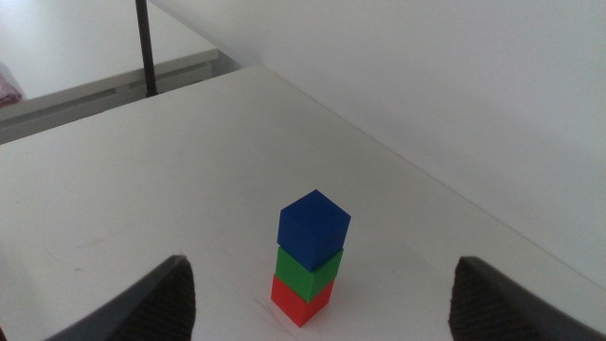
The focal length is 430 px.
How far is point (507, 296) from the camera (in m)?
0.09
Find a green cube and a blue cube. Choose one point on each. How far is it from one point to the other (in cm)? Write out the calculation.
Green cube: pixel (306, 282), depth: about 44.3 cm
Blue cube: pixel (314, 221), depth: about 40.8 cm
Difference across the image: about 6.8 cm
Depth difference = 44.3 - 40.8 = 3.5 cm
Distance = sqrt(difference across the image^2 + depth difference^2) = sqrt(6.8^2 + 3.5^2) = 7.6 cm
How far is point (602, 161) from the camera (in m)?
0.53
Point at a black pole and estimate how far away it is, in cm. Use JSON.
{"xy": [142, 34], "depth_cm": 77.0}
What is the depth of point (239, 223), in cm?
59.8
